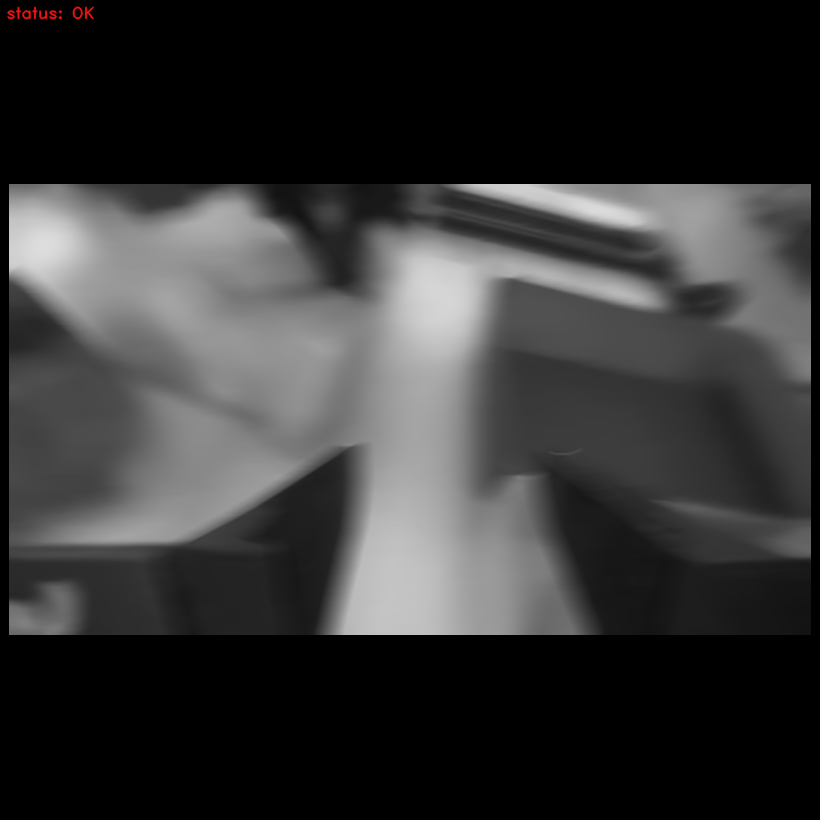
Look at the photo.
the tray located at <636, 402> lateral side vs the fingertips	right
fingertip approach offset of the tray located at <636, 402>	25cm
